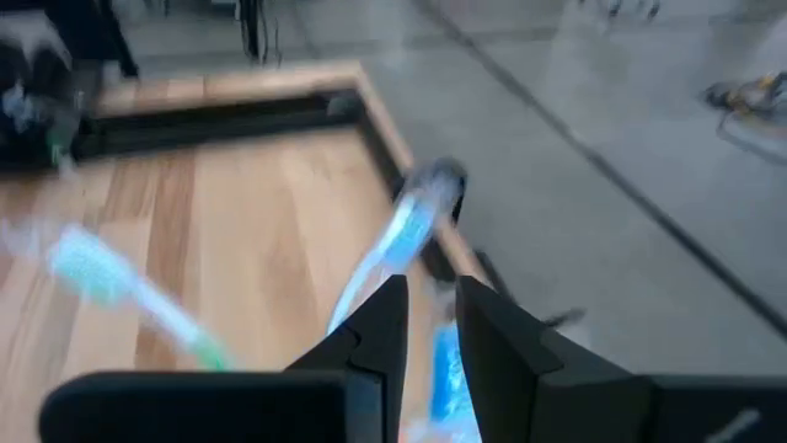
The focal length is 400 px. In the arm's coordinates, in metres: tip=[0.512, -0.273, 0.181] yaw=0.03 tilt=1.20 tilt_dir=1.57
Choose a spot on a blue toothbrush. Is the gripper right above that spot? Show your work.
Blue toothbrush: pixel (396, 251)
Spot straight below the gripper: below the picture
Gap right in the picture ≈ -0.008 m
Gap up in the picture ≈ 0.047 m
Picture right, in the arm's axes = (cos(yaw), sin(yaw)) = (cos(0.03), sin(0.03)) = (1.000, 0.030)
Picture up, in the arm's axes = (-sin(yaw), cos(yaw)) = (-0.030, 1.000)
Move = gap right · picture right + gap up · picture up = -0.008 · (1.000, 0.030) + 0.047 · (-0.030, 1.000) = (-0.009, 0.047) m
Target = tip + move = (0.512, -0.273) + (-0.009, 0.047) = (0.503, -0.226) m
Length of the move = √((-0.009)² + 0.047²) = 0.048 m
Lined up (within 0.02 m)? 0.048 ≥ 0.02, so no
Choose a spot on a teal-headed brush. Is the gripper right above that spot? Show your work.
Teal-headed brush: pixel (94, 266)
Spot straight below the gripper: below the picture
Gap right in the picture ≈ -0.127 m
Gap up in the picture ≈ 0.035 m
Picture right, in the arm's axes = (cos(yaw), sin(yaw)) = (cos(0.03), sin(0.03)) = (1.000, 0.030)
Picture up, in the arm's axes = (-sin(yaw), cos(yaw)) = (-0.030, 1.000)
Move = gap right · picture right + gap up · picture up = -0.127 · (1.000, 0.030) + 0.035 · (-0.030, 1.000) = (-0.128, 0.031) m
Target = tip + move = (0.512, -0.273) + (-0.128, 0.031) = (0.384, -0.242) m
Length of the move = √((-0.128)² + 0.031²) = 0.132 m
Lined up (within 0.02 m)? 0.132 ≥ 0.02, so no
